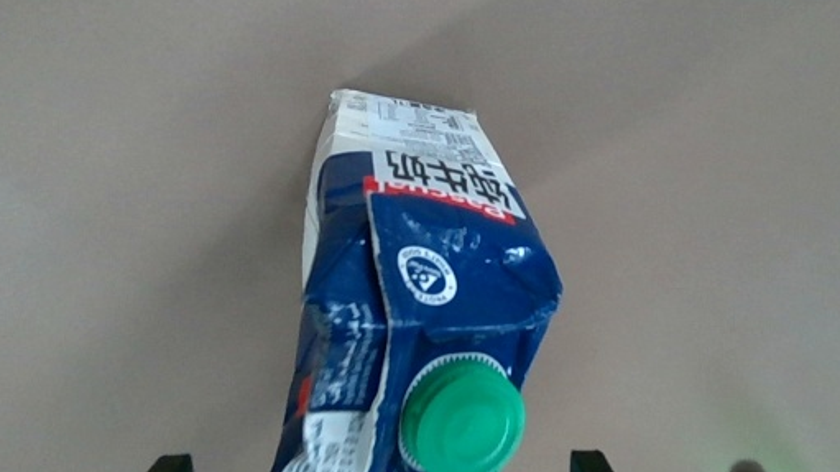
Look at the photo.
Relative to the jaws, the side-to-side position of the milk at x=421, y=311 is 0.01 metres to the right.
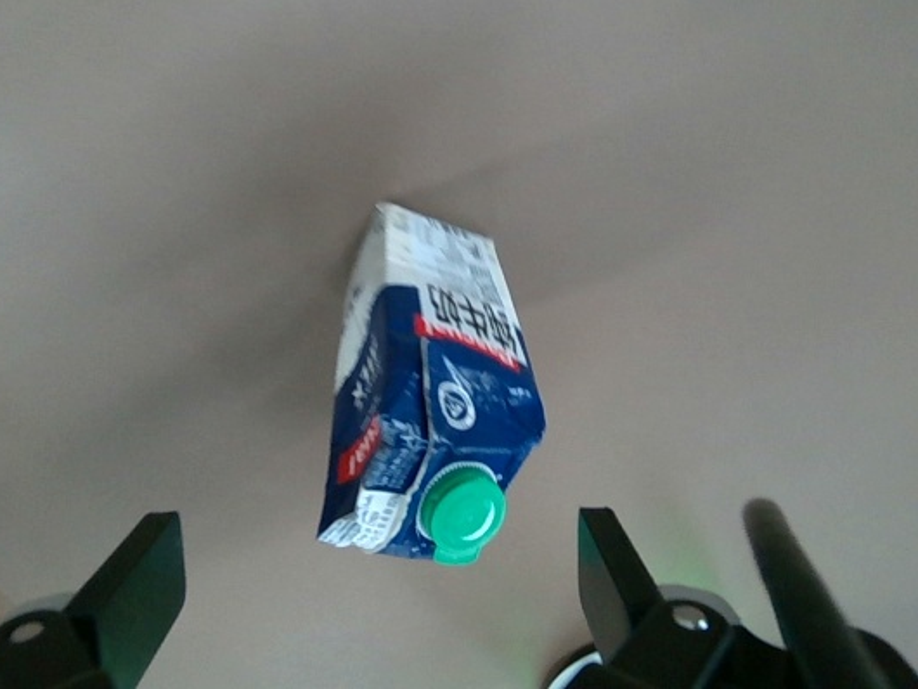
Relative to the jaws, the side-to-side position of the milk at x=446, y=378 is 0.02 metres to the right.
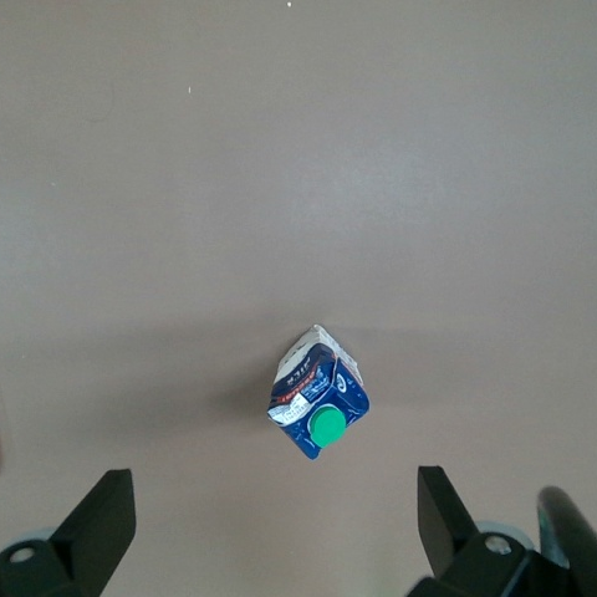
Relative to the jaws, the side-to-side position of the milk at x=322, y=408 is 0.03 metres to the right.
